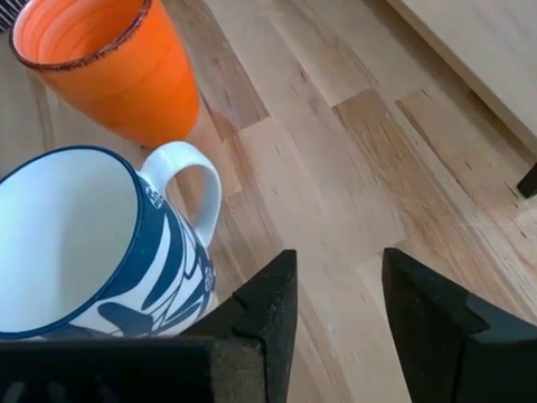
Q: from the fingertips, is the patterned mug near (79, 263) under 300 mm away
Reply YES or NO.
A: YES
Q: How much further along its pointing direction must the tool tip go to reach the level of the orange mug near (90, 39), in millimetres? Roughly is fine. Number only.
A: 179
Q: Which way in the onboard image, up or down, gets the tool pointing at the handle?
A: up
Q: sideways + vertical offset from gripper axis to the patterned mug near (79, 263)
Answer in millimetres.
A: left: 122 / down: 33
